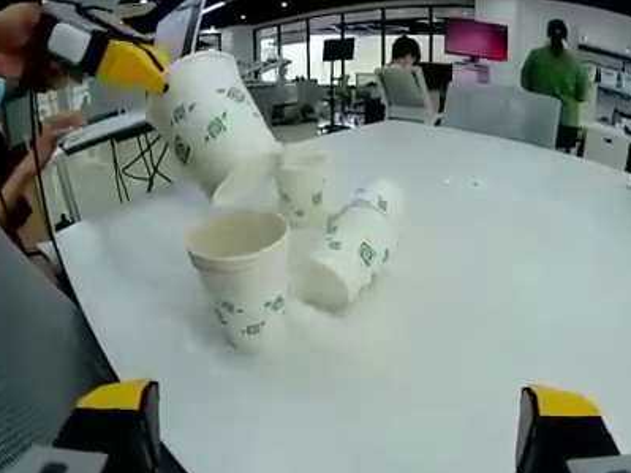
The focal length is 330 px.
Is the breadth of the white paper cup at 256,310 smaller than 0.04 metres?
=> No.
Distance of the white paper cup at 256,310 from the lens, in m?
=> 0.216
